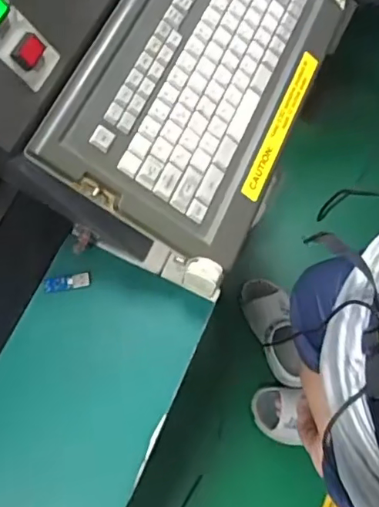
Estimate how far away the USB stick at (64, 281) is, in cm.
51.4
